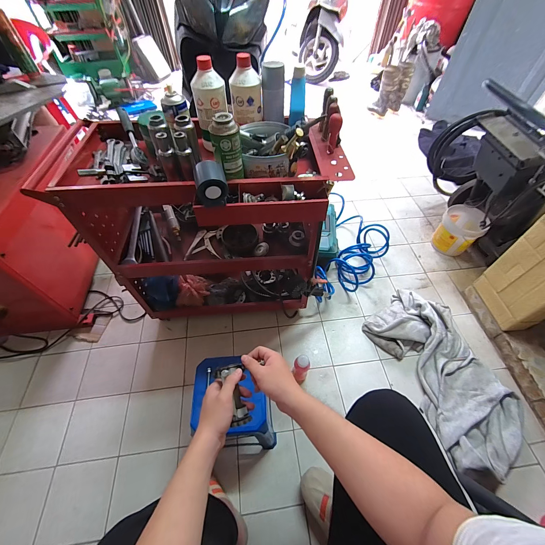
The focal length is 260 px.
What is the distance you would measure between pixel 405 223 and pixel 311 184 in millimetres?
1181

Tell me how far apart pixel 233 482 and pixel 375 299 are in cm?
94.1

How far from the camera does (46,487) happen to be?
856mm

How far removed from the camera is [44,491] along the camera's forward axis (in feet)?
2.787

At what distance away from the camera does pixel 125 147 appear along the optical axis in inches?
31.69

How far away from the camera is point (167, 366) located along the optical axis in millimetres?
1076

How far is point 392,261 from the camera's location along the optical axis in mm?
1415

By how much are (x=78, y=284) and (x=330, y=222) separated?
51.35 inches

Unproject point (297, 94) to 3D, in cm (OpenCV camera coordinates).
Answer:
(7.0, -50.4, 73.8)

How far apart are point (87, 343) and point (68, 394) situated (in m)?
0.205

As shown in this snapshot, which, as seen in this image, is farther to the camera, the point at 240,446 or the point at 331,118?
the point at 240,446

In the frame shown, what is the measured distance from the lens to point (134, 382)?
1045 millimetres

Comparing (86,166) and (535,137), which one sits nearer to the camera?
(86,166)

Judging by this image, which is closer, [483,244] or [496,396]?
[496,396]

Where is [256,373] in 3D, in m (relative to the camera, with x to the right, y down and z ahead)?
(-0.029, 0.190, 0.490)

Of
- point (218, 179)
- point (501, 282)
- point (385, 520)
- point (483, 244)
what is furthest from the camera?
point (483, 244)

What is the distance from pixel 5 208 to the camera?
0.872m

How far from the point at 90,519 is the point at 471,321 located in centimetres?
164.6

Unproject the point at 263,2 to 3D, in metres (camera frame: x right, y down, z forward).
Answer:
(-0.038, -1.207, 1.168)

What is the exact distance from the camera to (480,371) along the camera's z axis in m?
1.036

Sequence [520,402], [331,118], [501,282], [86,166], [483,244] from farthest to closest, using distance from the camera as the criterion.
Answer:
[483,244] → [501,282] → [520,402] → [86,166] → [331,118]

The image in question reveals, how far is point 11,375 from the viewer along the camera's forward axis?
109.0 centimetres

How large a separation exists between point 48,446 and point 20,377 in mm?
347
